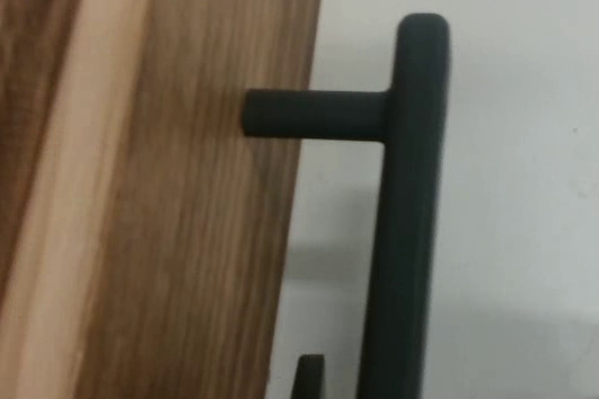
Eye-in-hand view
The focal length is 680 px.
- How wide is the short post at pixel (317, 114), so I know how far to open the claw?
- The breadth of the short post at pixel (317, 114) is about 0.013 meters.
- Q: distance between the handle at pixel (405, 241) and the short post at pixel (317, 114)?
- Going straight from the handle at pixel (405, 241) to the short post at pixel (317, 114) covers 0.047 meters.
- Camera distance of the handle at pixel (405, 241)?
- The handle at pixel (405, 241) lies at roughly 0.154 meters from the camera.
